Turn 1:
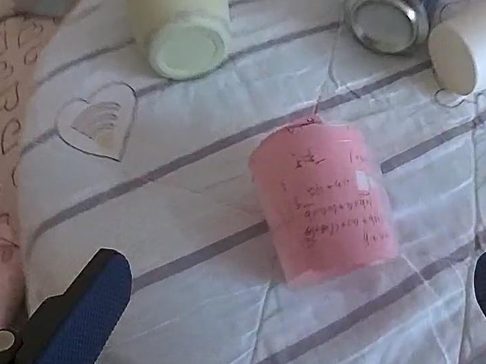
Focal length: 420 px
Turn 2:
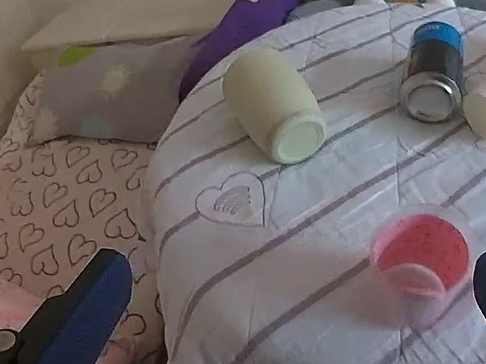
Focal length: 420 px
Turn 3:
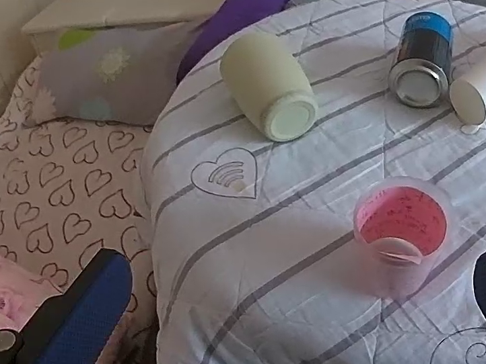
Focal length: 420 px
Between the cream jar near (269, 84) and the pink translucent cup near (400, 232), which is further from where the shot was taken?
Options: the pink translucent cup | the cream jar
the cream jar
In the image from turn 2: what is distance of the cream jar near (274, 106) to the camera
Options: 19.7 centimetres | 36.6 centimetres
36.6 centimetres
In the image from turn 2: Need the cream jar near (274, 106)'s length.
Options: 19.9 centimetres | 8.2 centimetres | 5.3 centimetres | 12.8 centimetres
12.8 centimetres
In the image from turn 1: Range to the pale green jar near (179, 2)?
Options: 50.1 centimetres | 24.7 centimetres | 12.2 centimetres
24.7 centimetres
